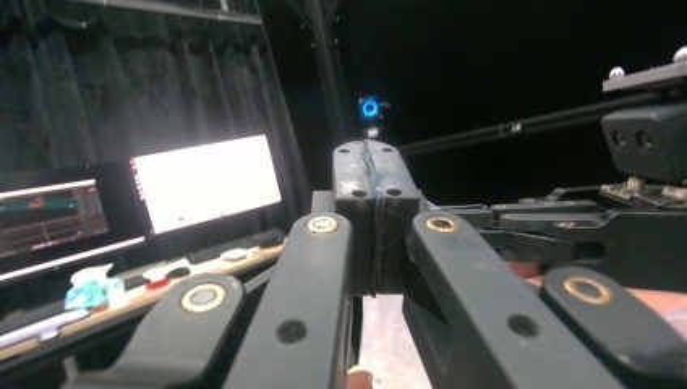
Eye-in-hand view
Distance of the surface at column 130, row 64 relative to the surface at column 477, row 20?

1.68 metres

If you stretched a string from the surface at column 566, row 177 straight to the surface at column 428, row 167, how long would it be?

0.42 metres

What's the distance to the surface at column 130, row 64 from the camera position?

1.78 metres

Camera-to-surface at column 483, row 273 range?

0.06 metres

